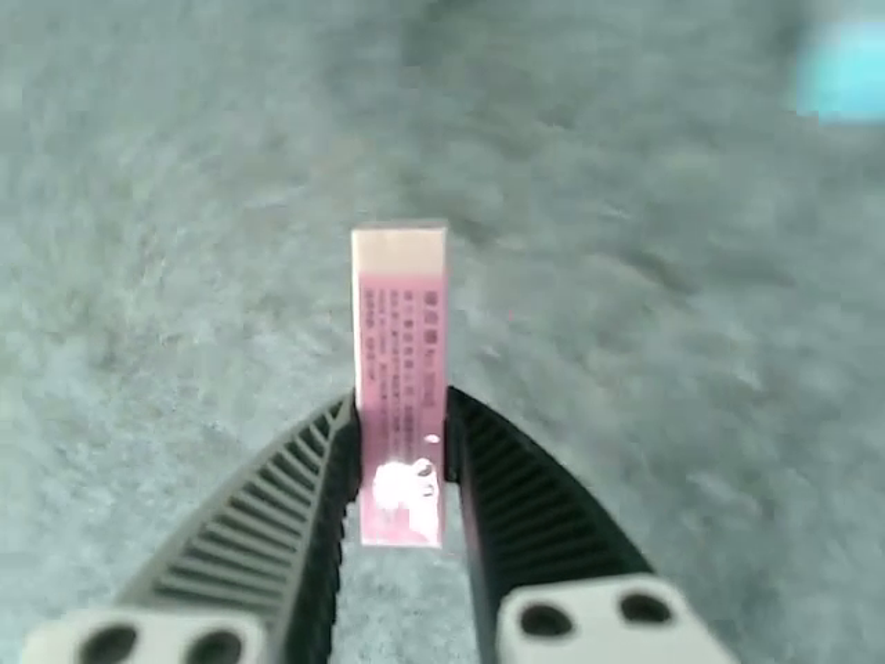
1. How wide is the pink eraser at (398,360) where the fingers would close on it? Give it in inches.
0.7
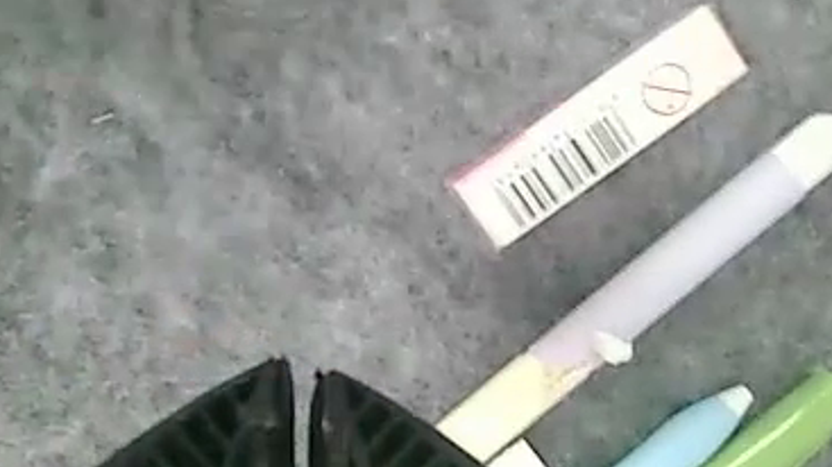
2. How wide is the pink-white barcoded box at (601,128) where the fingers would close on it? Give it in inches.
0.7
